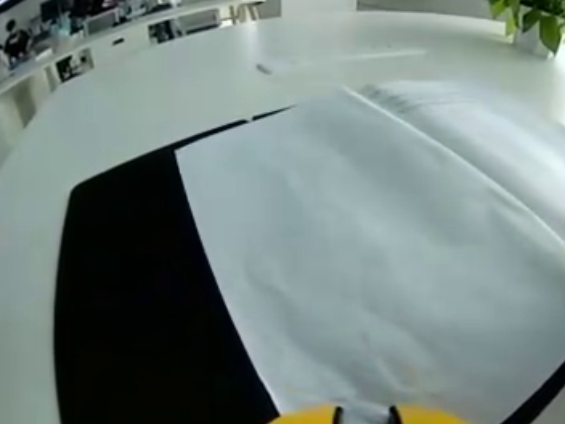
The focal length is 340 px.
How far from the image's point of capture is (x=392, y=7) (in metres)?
2.824

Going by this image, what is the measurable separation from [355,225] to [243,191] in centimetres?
8.1

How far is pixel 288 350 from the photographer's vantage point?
13.6 centimetres

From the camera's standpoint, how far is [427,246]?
16.6cm

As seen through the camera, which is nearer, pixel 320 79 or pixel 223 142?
pixel 223 142

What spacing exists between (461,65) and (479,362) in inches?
19.73

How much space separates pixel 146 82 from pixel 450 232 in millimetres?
524

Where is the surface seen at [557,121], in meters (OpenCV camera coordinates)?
(0.318, -0.123, 0.297)

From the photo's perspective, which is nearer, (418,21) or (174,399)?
(174,399)

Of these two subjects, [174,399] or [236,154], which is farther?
[236,154]

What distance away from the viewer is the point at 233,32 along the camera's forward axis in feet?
2.529

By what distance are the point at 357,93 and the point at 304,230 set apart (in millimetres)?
193

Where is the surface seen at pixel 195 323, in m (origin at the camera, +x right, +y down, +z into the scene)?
(-0.044, 0.052, 0.154)

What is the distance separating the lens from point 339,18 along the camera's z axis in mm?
844

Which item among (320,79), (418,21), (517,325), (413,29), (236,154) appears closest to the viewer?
(517,325)

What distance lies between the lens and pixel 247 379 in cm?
12.9

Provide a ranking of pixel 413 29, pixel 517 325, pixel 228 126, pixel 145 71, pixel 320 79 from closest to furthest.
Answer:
pixel 517 325
pixel 228 126
pixel 320 79
pixel 145 71
pixel 413 29

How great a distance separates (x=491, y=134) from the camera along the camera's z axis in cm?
24.7

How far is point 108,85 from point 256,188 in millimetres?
526

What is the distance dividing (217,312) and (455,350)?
0.111 m

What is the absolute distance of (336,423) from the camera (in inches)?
3.41

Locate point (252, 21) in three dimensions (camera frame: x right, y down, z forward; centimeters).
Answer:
(-11.9, -56.5, 90.1)

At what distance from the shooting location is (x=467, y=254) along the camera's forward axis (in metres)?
0.157
